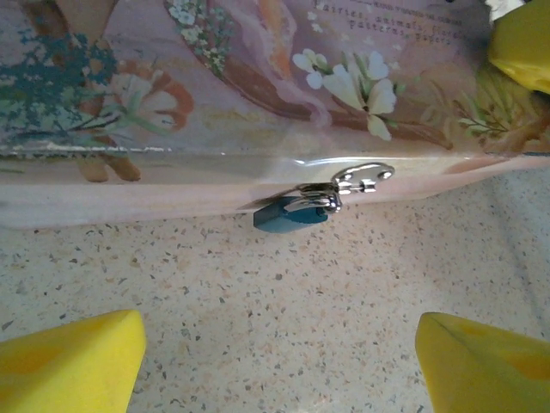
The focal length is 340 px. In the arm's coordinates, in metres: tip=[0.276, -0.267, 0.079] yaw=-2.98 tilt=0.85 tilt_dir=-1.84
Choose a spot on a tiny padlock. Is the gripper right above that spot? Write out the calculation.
Tiny padlock: pixel (291, 216)
Going straight down, the gripper lands at: (216, 318)
Gap right in the picture ~ 0.018 m
Gap up in the picture ~ 0.041 m
Picture right, in the arm's axes = (cos(yaw), sin(yaw)) = (cos(-2.98), sin(-2.98)) = (-0.987, -0.161)
Picture up, in the arm's axes = (-sin(yaw), cos(yaw)) = (0.161, -0.987)
Move = gap right * picture right + gap up * picture up = 0.018 * (-0.987, -0.161) + 0.041 * (0.161, -0.987) = (-0.011, -0.043) m
Target = tip + move = (0.276, -0.267) + (-0.011, -0.043) = (0.265, -0.310) m
Length of the move = sqrt((-0.011)**2 + (-0.043)**2) = 0.044 m
Lined up (within 0.02 m)? 0.044 >= 0.02, so no
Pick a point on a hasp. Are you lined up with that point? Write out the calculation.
Hasp: pixel (361, 178)
Going straight down, the gripper lands at: (216, 318)
Gap right in the picture ~ 0.026 m
Gap up in the picture ~ 0.046 m
Picture right, in the arm's axes = (cos(yaw), sin(yaw)) = (cos(-2.98), sin(-2.98)) = (-0.987, -0.161)
Picture up, in the arm's axes = (-sin(yaw), cos(yaw)) = (0.161, -0.987)
Move = gap right * picture right + gap up * picture up = 0.026 * (-0.987, -0.161) + 0.046 * (0.161, -0.987) = (-0.018, -0.050) m
Target = tip + move = (0.276, -0.267) + (-0.018, -0.050) = (0.258, -0.317) m
Length of the move = sqrt((-0.018)**2 + (-0.050)**2) = 0.053 m
Lined up (within 0.02 m)? 0.053 >= 0.02, so no
